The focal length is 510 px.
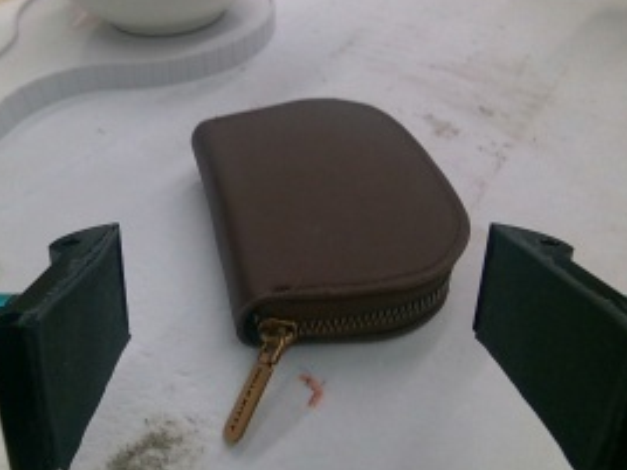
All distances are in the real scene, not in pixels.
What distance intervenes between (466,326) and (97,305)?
0.13m

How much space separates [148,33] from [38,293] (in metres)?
0.26

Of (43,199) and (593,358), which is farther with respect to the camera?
(43,199)

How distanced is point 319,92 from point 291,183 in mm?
121

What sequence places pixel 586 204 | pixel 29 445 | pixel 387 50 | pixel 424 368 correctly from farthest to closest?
pixel 387 50, pixel 586 204, pixel 424 368, pixel 29 445

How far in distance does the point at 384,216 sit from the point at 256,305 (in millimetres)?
57

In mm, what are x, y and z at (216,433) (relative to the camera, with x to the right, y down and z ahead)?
(-29, 59, 146)

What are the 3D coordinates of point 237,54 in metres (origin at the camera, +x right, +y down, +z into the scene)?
(-0.047, -0.109, 0.306)

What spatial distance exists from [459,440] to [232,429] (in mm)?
67

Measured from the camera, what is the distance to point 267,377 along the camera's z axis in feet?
0.49

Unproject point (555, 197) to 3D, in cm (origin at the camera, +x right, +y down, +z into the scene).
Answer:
(10.6, -1.6, 23.6)

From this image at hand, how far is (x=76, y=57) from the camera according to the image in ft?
0.92

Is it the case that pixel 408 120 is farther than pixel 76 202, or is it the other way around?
pixel 408 120

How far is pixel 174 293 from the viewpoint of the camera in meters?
0.18

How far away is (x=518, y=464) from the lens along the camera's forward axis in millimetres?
149

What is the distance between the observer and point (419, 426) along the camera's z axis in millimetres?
154

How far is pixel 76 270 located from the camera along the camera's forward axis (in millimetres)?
81

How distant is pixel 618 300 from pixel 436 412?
92 millimetres

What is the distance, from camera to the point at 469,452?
0.492 ft

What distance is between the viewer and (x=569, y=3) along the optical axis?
404mm

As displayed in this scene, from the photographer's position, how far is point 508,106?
0.29m

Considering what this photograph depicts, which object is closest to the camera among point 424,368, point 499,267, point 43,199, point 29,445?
point 29,445

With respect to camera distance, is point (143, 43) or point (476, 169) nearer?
point (476, 169)
